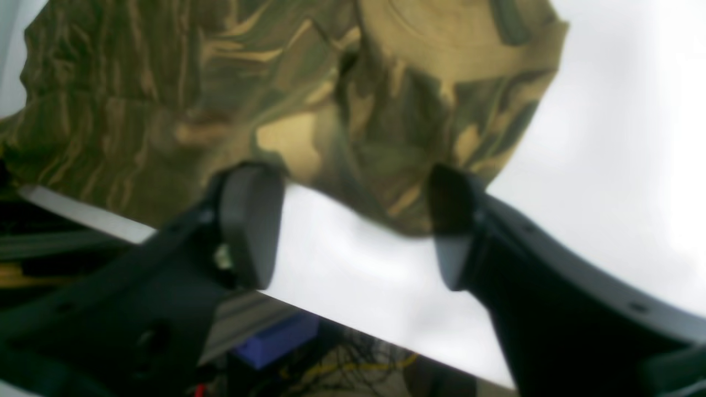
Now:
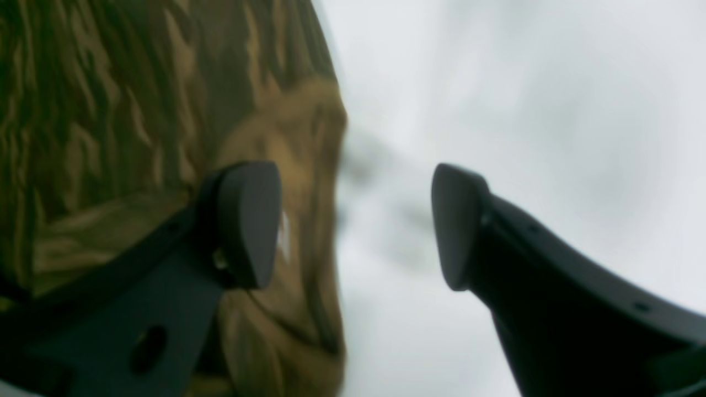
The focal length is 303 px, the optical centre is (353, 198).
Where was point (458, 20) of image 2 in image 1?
out of view
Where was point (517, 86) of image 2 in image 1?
out of view
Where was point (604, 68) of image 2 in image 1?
out of view
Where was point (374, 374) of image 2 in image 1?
[600, 117]
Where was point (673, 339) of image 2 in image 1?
on the gripper
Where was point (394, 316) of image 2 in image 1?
[628, 22]
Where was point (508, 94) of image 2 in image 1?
out of view
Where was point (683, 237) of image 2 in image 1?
out of view
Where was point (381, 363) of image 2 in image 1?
[612, 97]
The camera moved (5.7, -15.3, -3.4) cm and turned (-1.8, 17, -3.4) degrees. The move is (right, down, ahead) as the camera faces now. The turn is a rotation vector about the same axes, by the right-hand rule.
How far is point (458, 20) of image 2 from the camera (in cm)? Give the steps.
Same point in image 1: out of view, so can't triangulate
Estimated depth ≈ 18.4 cm
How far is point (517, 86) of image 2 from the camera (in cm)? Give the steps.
Same point in image 1: out of view, so can't triangulate
Estimated depth ≈ 17.8 cm
